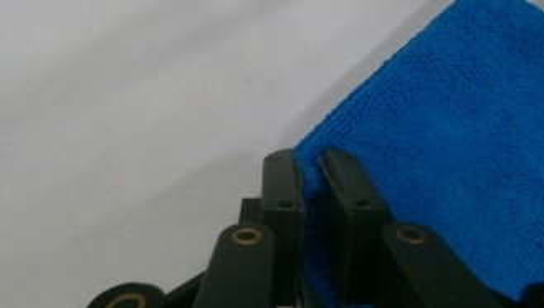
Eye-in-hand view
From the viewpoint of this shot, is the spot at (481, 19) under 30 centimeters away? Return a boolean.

True

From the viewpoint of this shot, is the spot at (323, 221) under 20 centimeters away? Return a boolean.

True

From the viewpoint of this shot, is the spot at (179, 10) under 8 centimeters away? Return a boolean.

False

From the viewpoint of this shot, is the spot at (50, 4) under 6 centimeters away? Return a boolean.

False

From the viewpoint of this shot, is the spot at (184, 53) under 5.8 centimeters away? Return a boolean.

False

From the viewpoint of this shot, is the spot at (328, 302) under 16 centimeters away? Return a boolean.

True

